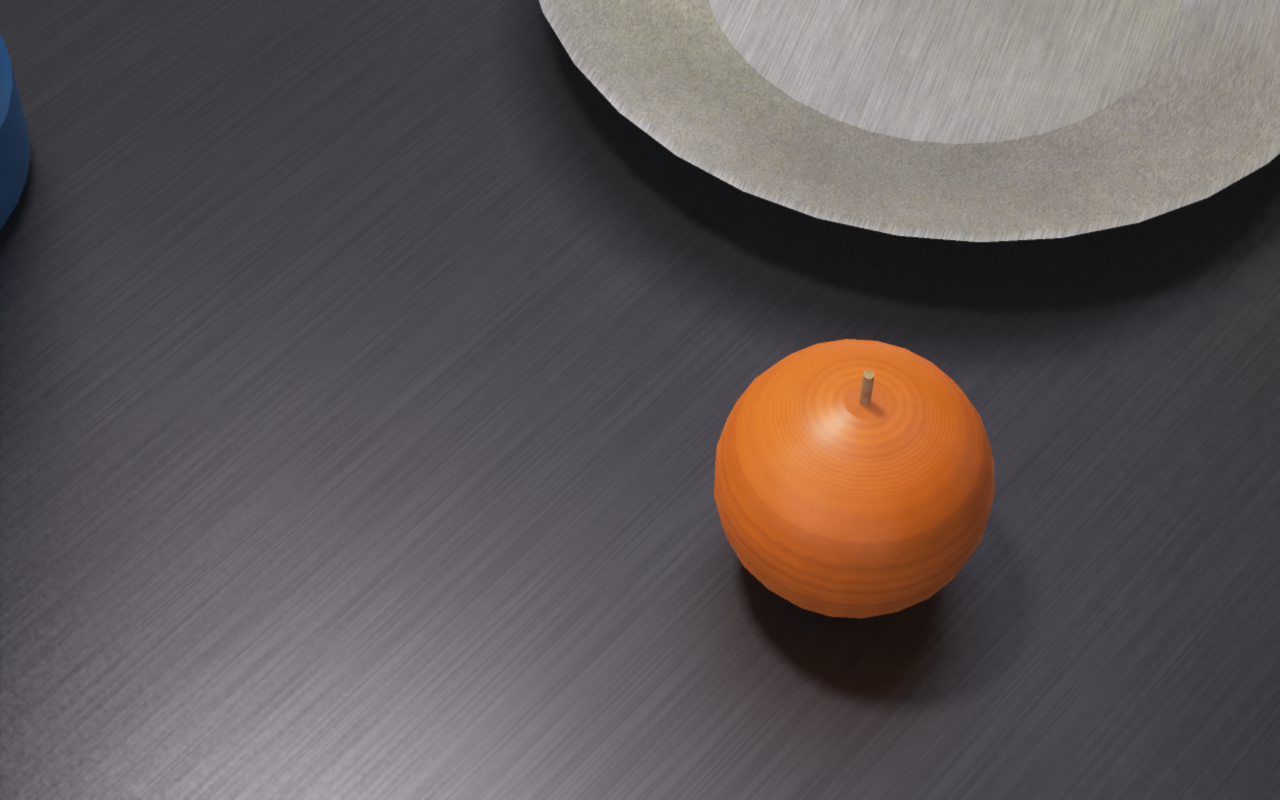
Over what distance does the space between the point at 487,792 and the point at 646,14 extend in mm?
235

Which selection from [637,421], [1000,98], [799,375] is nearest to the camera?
[799,375]

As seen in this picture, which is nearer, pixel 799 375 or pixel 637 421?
pixel 799 375

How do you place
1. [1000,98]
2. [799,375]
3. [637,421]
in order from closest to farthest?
[799,375] < [637,421] < [1000,98]

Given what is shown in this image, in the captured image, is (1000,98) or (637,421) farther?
(1000,98)

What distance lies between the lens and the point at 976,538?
594 millimetres

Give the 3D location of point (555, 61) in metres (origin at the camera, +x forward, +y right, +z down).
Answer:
(0.722, -0.023, -0.093)

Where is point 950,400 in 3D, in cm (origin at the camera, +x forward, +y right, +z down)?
(58.9, 6.9, 0.0)

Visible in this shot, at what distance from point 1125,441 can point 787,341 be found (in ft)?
0.287

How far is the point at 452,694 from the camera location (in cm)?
60.3

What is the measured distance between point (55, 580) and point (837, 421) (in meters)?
0.189

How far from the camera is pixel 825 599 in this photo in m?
0.588

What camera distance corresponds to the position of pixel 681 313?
2.198ft

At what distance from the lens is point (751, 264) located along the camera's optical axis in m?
0.680

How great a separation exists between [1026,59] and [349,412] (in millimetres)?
214

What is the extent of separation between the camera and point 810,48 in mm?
721

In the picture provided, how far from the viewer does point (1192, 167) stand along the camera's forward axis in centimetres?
67.7

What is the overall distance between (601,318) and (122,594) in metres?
0.140

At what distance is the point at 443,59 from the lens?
0.721m

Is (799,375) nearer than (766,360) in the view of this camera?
Yes

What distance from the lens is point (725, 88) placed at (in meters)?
0.705

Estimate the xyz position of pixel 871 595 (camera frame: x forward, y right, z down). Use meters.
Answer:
(0.585, 0.051, 0.043)

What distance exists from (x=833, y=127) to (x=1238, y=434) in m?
0.136
